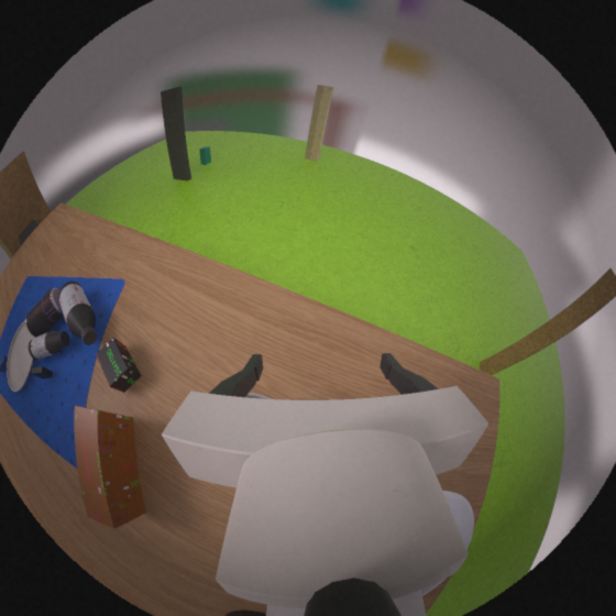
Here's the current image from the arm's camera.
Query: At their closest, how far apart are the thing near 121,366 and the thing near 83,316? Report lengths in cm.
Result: 5 centimeters
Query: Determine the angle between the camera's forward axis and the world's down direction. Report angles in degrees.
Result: 32 deg
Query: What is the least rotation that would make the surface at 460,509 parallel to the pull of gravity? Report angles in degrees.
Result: 1 deg
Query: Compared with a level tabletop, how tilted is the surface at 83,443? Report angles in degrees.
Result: 0 deg
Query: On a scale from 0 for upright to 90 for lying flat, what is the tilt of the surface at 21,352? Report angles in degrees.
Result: 90 deg
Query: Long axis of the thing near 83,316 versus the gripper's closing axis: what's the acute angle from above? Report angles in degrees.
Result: 31 deg
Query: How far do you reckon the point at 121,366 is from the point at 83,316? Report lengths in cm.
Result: 14 centimeters
